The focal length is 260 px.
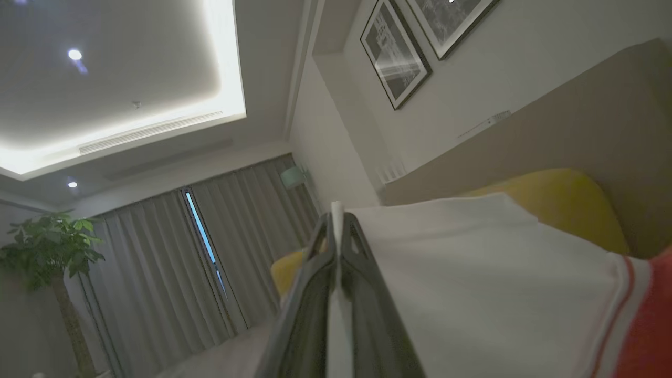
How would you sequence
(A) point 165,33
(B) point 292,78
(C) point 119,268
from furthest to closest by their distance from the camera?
(C) point 119,268
(B) point 292,78
(A) point 165,33

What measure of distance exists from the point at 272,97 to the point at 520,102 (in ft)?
7.876

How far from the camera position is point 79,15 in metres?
1.461

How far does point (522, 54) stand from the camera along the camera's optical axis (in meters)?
1.028

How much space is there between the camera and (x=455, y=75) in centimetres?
133.6

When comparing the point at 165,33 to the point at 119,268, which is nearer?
the point at 165,33

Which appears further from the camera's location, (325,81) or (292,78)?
(292,78)

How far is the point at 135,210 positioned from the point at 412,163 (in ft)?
10.998

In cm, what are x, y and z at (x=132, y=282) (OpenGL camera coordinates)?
(-243.2, -98.1, -296.6)

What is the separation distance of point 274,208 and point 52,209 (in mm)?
2619

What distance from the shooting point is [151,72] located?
6.834 feet

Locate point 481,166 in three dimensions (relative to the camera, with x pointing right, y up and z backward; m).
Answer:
(0.614, 0.144, -1.076)

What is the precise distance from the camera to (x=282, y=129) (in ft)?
11.757

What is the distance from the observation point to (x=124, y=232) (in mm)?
3055

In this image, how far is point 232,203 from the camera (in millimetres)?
3476

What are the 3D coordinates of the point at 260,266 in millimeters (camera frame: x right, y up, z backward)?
(-1011, -884, -3402)

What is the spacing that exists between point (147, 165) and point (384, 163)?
9.276 ft

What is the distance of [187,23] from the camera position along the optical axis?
1829mm

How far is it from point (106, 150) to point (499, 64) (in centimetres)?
334.7

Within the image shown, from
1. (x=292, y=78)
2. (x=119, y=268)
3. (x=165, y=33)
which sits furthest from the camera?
(x=119, y=268)

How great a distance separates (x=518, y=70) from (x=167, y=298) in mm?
3855

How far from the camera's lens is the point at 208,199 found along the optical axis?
3409 millimetres

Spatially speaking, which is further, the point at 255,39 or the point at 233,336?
the point at 233,336
